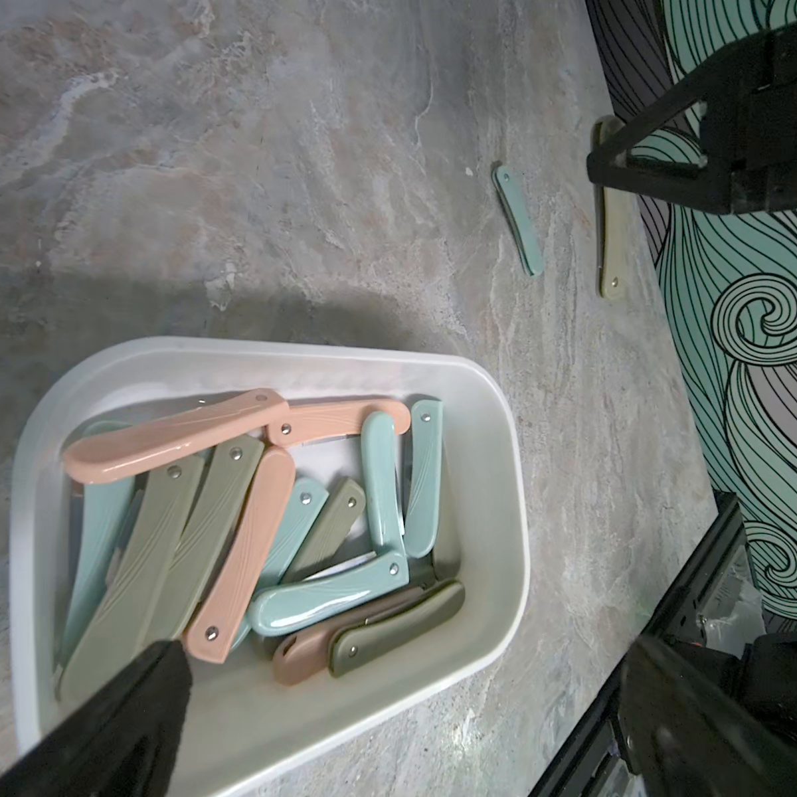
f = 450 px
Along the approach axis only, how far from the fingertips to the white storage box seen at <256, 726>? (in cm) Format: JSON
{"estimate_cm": 5.2}
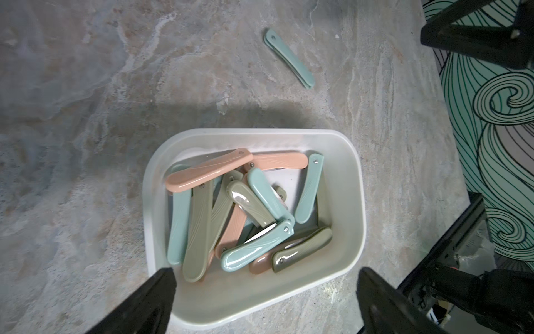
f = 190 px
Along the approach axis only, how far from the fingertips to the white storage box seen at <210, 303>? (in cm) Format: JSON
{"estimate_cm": 4.4}
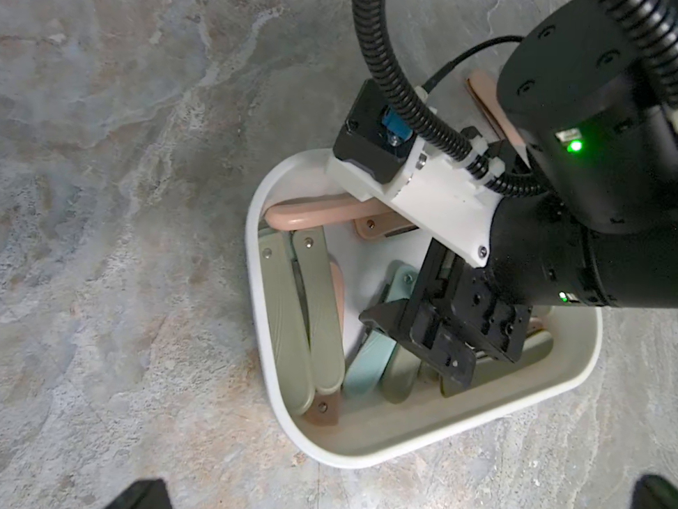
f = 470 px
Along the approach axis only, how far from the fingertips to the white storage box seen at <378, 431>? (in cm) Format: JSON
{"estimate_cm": 14.0}
